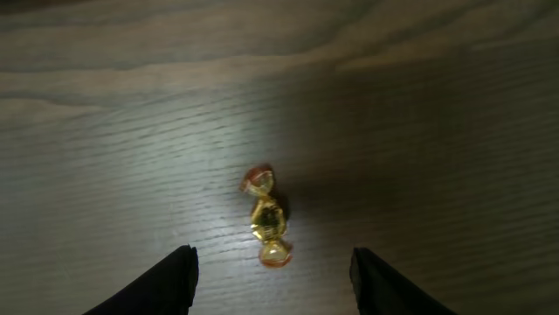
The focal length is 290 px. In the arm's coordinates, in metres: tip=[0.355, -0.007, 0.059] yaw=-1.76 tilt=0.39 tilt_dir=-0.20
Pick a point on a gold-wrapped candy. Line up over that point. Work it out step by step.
Gold-wrapped candy: at (268, 222)
Going straight down, the gripper lands at: (279, 202)
Error right in the image ≈ -0.006 m
Error up in the image ≈ -0.011 m
Image right, in the arm's axes = (cos(yaw), sin(yaw)) = (cos(-1.76), sin(-1.76)) = (-0.188, -0.982)
Image up, in the arm's axes = (-sin(yaw), cos(yaw)) = (0.982, -0.188)
Move = error right × image right + error up × image up = -0.006 × (-0.188, -0.982) + (-0.011) × (0.982, -0.188) = (-0.010, 0.008) m
Goal = tip + move = (0.355, -0.007) + (-0.010, 0.008) = (0.345, 0.001) m
Distance to move = √((-0.010)² + 0.008²) = 0.013 m
Already lined up (within 0.02 m)? 0.013 < 0.02, so yes
